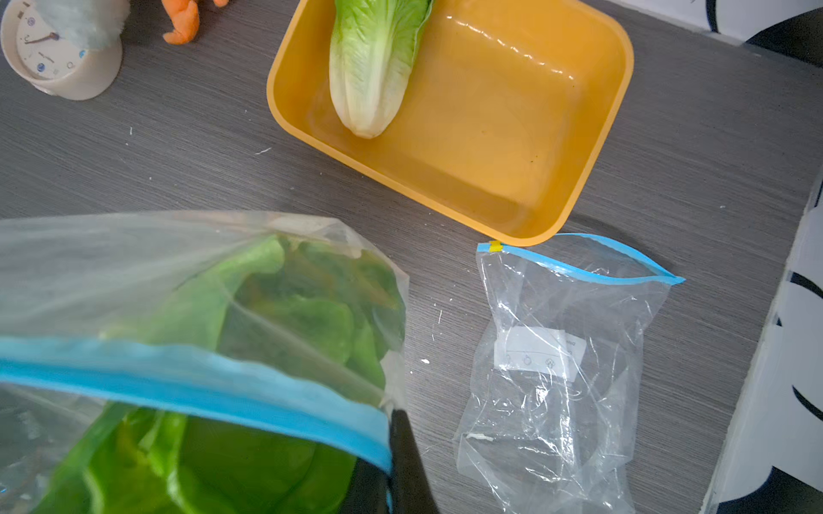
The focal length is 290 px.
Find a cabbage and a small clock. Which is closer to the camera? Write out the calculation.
Cabbage: pixel (378, 27), depth ≈ 26.4 cm
Small clock: pixel (70, 72), depth ≈ 36.2 cm
Depths: 26.4 < 36.2
Closer: cabbage
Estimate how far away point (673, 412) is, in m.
0.35
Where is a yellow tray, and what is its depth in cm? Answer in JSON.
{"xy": [490, 145], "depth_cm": 35.9}
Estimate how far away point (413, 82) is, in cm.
36.8
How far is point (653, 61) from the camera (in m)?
0.36
